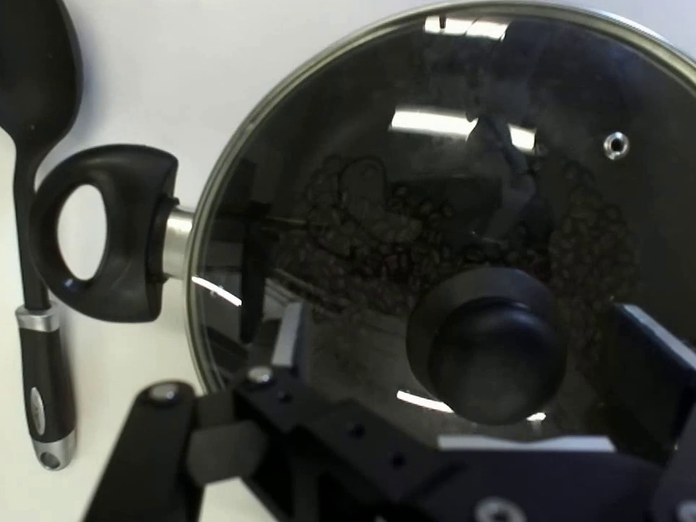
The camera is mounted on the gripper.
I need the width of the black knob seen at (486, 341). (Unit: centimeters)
Close to 5.5 centimeters.
